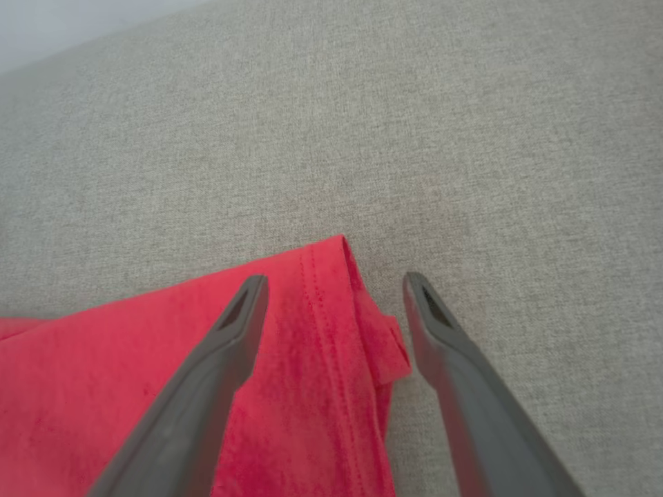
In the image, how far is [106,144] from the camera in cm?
21.7

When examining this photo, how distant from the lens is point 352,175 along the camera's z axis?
165mm

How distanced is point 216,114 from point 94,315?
0.412 ft

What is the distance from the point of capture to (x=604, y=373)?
0.115 m

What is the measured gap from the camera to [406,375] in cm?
12.9

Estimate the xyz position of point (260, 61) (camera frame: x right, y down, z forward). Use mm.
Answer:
(-43, -114, 214)

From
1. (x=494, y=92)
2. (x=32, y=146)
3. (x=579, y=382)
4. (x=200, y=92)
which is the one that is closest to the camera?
(x=579, y=382)

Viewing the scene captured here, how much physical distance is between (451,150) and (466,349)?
0.111 metres

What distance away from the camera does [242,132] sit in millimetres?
192

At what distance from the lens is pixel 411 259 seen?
0.144m

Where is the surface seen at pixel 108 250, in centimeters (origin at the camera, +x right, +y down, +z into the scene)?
(-11.9, 0.1, 18.3)

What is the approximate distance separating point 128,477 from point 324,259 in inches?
3.71

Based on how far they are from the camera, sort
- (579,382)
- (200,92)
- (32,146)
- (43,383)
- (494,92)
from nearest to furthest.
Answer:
(579,382) < (43,383) < (494,92) < (200,92) < (32,146)

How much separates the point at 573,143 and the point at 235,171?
0.533ft

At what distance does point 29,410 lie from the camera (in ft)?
0.448

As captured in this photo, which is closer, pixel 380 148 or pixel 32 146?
pixel 380 148

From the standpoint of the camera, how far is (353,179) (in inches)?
6.46

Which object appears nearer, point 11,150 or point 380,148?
point 380,148

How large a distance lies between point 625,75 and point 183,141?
0.755ft

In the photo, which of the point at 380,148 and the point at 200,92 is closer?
the point at 380,148

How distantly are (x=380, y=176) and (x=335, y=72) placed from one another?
74 millimetres

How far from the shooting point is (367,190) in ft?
0.527

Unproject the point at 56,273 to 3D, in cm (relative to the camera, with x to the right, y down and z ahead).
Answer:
(-15.1, 1.3, 18.7)
